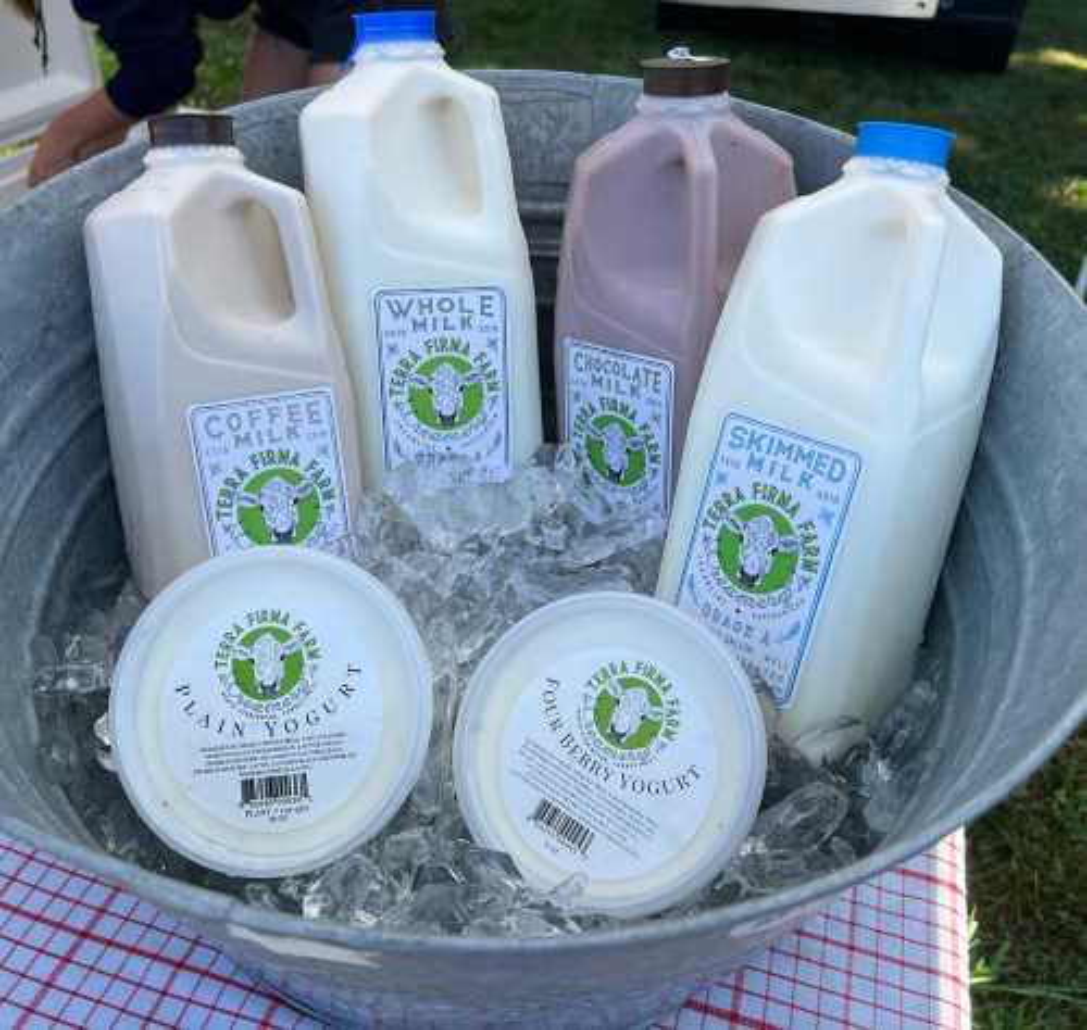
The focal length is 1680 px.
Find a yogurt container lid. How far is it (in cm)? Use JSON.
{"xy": [270, 709], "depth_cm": 66.5}
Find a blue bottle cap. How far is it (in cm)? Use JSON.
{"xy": [905, 142], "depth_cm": 69.6}
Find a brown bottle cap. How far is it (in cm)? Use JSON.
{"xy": [685, 74], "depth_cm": 75.7}
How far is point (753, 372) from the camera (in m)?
0.709
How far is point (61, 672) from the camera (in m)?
0.707
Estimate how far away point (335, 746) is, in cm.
66.5
